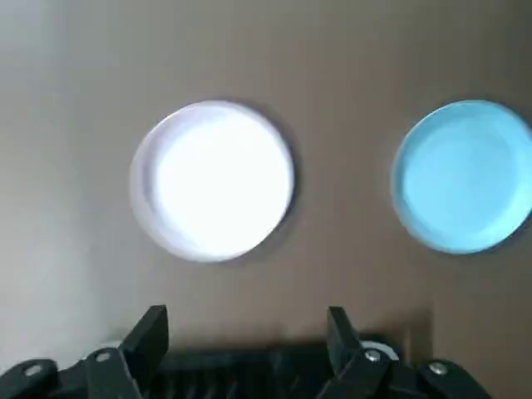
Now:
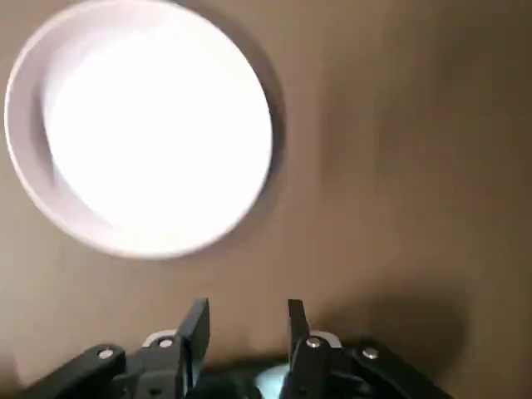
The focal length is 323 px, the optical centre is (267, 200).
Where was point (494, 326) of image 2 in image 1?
[496, 326]
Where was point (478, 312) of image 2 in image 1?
[478, 312]
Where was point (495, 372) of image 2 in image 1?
[507, 372]
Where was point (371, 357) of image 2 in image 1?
on the gripper
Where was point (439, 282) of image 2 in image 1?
[436, 283]
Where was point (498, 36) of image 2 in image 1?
[456, 95]
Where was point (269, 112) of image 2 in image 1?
[291, 160]
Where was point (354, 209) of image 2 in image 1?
[357, 225]
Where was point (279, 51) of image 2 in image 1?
[295, 120]
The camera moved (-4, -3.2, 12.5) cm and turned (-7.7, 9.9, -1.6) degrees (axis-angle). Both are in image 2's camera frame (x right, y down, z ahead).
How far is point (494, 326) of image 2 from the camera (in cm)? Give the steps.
Same point in image 1: (496, 326)
Lens distortion: small
Corrected for the turn = (496, 326) rotated by (7.7, -9.9, 1.6) degrees = (411, 274)
Shift in x = 411 − 494 = -83 px
Pixels from centre = 411 − 267 = 144 px
Depth = (focal length × move right − pixels from centre × move ahead) ÷ shift = (323 × (-4) − 144 × 12.5) ÷ (-83) = (-1292 − 1800) ÷ (-83) = -3092 ÷ (-83) = 37.3 cm
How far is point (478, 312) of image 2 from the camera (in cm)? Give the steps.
Same point in image 1: (478, 312)
Lens distortion: small
Corrected for the turn = (478, 312) rotated by (7.7, -9.9, 1.6) degrees = (398, 262)
Shift in x = 398 − 478 = -80 px
Pixels from centre = 398 − 267 = 131 px
Depth = (focal length × move right − pixels from centre × move ahead) ÷ shift = (323 × (-4) − 131 × 12.5) ÷ (-80) = (-1292 − 1637.5) ÷ (-80) = -2929.5 ÷ (-80) = 36.6 cm
